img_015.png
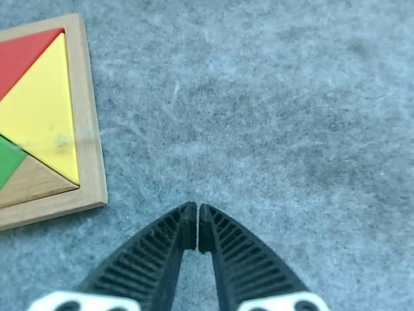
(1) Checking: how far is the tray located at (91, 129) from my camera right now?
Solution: about 15.4 centimeters
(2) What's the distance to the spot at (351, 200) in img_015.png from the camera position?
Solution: about 14.4 centimeters
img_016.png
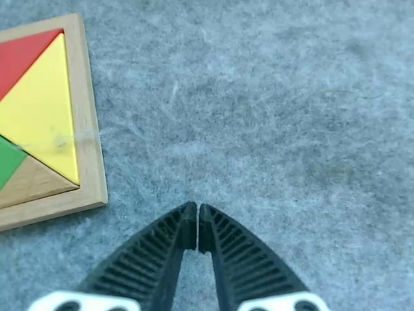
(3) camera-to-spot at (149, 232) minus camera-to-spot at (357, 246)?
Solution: about -3.3 centimeters
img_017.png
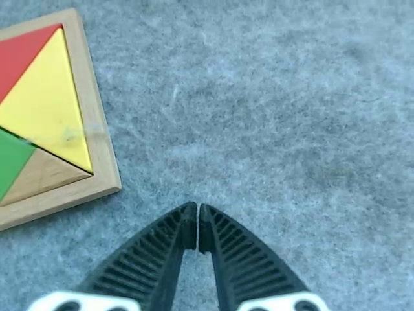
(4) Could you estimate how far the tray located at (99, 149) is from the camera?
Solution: about 15.3 centimeters
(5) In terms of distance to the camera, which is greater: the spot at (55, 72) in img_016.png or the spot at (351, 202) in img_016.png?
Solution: the spot at (55, 72) in img_016.png
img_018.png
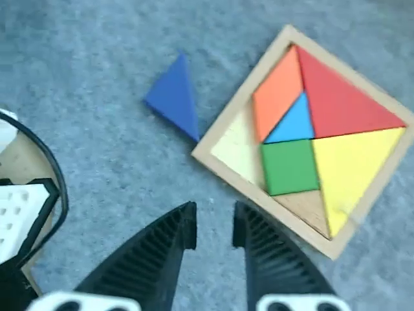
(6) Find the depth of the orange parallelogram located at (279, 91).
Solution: about 20.2 centimeters
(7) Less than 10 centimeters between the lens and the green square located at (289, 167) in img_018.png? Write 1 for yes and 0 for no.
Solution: 0
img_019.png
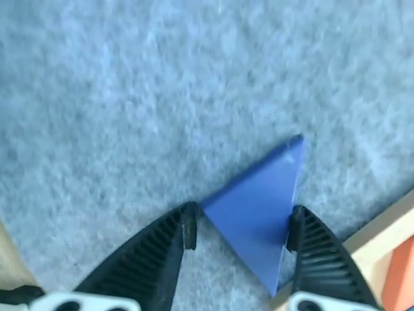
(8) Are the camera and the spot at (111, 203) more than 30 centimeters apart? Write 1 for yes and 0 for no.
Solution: 0
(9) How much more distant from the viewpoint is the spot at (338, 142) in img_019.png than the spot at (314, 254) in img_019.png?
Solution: about 2.1 centimeters
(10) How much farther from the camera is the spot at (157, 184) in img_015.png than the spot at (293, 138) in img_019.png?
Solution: 4.2 centimeters
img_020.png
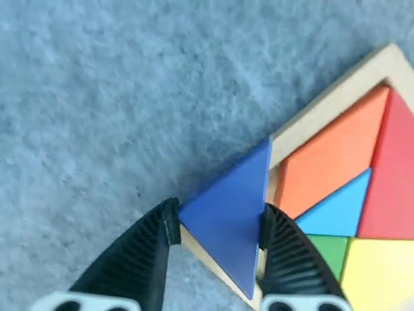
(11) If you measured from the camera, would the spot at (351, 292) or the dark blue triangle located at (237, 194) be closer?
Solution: the dark blue triangle located at (237, 194)
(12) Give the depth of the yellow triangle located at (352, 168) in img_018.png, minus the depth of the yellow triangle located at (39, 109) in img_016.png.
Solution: 4.2 centimeters
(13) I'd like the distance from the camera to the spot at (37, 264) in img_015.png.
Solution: about 14.4 centimeters
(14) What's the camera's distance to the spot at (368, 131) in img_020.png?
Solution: about 12.0 centimeters
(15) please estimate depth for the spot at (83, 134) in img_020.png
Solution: about 12.7 centimeters
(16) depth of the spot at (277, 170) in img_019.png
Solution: about 10.7 centimeters
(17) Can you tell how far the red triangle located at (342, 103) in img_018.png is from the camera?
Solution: about 20.4 centimeters
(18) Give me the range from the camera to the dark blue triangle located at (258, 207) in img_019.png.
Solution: about 11.0 centimeters
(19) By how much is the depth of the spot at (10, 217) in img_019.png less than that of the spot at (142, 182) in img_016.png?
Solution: 3.5 centimeters
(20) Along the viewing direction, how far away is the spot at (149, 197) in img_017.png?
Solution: about 15.1 centimeters
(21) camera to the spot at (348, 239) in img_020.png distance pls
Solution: about 13.4 centimeters
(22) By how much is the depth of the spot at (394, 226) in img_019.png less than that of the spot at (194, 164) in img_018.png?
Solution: 9.5 centimeters
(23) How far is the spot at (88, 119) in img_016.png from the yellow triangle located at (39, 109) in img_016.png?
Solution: about 2.8 centimeters
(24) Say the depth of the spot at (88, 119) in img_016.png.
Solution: about 15.7 centimeters
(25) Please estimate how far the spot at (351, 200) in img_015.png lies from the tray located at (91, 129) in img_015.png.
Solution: about 13.7 centimeters
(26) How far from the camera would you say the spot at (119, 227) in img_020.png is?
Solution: about 14.0 centimeters
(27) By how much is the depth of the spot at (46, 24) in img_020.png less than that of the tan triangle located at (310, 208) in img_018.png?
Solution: 8.3 centimeters
